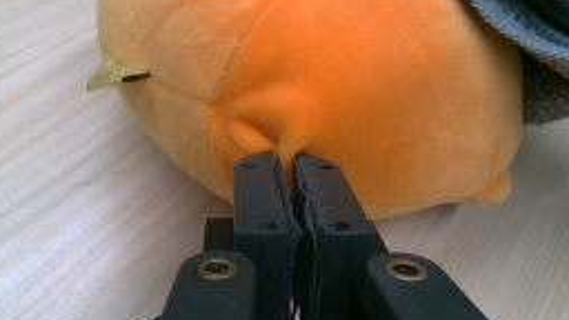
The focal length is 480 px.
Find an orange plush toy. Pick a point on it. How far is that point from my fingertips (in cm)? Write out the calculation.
Where the fingertips would meet: pixel (285, 198), depth: about 11.2 cm
Orange plush toy: pixel (296, 38), depth: about 11.5 cm
Forward = object depth - fingertip depth = 11.5 - 11.2 = 0.3 cm
Right of the fingertips: about 0.3 cm
Down from the fingertips: about -3.8 cm
Distance = sqrt(forward^2 + right^2 + down^2) = sqrt(0.3^2 + 0.3^2 + (-3.8)^2) = 3.8 cm
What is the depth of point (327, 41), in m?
0.115
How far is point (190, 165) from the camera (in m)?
0.129
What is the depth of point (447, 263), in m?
0.176
